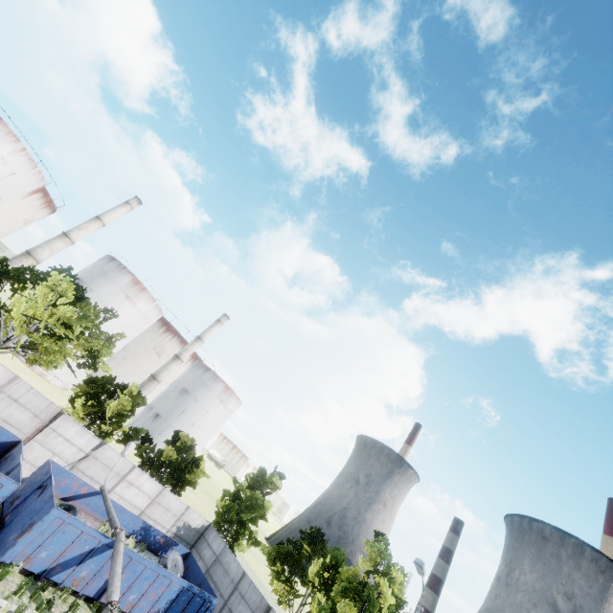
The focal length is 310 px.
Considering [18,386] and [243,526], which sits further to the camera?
[243,526]

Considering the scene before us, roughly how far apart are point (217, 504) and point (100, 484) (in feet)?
33.5

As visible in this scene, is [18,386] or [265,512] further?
[265,512]

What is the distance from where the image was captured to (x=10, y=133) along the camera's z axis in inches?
1443

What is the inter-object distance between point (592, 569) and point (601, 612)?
6.75 m

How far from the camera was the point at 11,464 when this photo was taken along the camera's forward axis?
13.2 meters

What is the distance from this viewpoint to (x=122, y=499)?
20.5 metres

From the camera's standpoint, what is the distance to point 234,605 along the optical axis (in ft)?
64.4

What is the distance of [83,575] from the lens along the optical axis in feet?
43.5

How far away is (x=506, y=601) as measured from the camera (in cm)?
6619

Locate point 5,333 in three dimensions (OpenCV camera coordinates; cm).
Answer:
(-2101, 190, 2138)

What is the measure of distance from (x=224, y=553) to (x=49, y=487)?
1445 cm

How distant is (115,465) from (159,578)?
6718 millimetres

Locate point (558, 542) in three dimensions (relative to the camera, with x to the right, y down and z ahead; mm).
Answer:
(56148, 52526, 68188)

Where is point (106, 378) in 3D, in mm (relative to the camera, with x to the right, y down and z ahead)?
(-14558, 5272, 22344)

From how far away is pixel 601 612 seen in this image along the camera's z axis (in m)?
60.9

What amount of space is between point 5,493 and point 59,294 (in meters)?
12.7

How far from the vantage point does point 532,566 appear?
68062 mm

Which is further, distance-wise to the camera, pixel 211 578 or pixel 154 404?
pixel 154 404

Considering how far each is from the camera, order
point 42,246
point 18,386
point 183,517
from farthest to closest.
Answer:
point 42,246, point 183,517, point 18,386

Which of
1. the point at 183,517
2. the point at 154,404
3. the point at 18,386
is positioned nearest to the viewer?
the point at 18,386

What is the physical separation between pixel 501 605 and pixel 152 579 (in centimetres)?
8779

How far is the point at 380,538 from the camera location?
2036 centimetres
